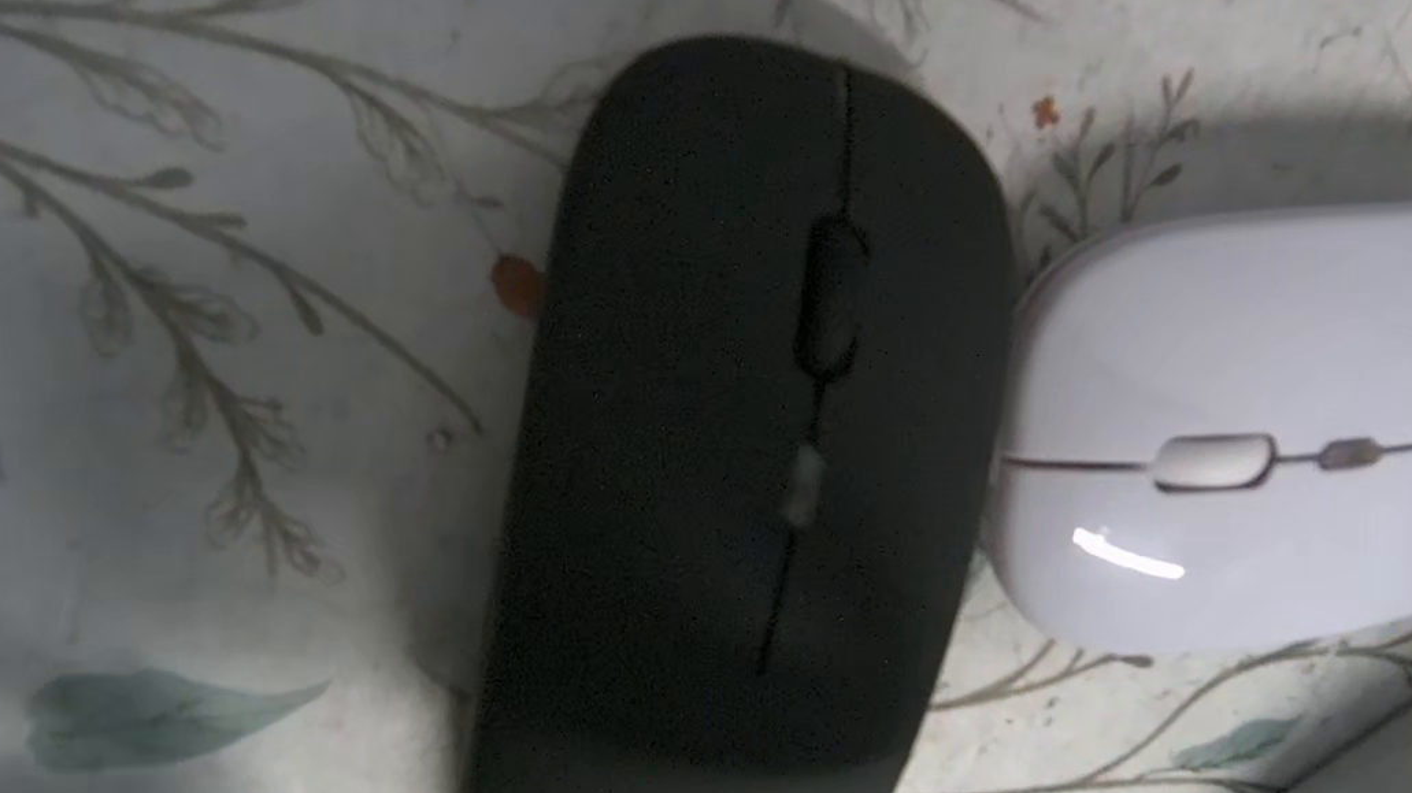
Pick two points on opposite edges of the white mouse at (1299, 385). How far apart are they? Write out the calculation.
True size ≈ 5.8 cm
Edge pixels: (1292, 210), (1311, 640)
Size in pixels = sqrt((1311 - 1292)^2 + (640 - 210)^2) = 430 px
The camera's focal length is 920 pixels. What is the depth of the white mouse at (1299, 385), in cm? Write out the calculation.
Depth = focal length * true size / size in pixels = 920 * 5.8 / 430 = 12.4 cm
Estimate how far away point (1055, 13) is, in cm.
11.6
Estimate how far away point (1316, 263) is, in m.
0.11
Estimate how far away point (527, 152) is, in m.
0.10
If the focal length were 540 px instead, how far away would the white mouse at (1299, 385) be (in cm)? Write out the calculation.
Depth = focal length * true size / size in pixels = 540 * 5.8 / 430 = 7.3 cm
